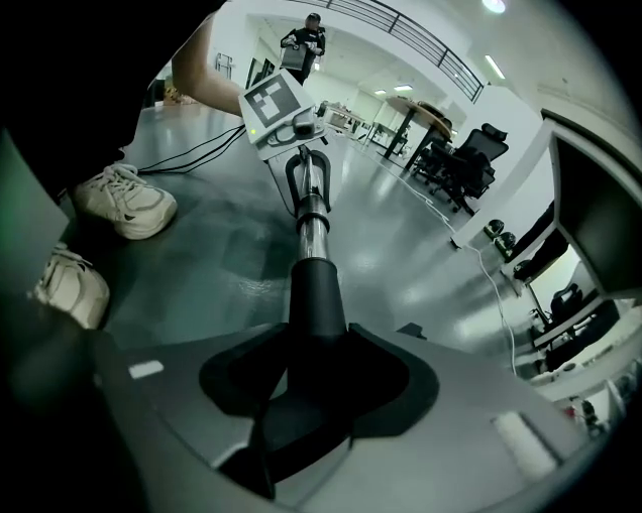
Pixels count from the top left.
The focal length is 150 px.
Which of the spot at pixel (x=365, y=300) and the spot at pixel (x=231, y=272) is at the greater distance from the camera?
the spot at pixel (x=365, y=300)

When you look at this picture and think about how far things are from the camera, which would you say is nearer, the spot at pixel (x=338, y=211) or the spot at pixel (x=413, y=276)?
the spot at pixel (x=413, y=276)

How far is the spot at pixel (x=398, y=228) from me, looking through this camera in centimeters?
45.3 centimeters

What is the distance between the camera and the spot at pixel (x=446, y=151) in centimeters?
104.1 centimeters

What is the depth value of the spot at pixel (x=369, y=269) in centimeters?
29.3 centimeters

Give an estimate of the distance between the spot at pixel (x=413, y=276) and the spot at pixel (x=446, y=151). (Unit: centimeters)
161.2 centimeters

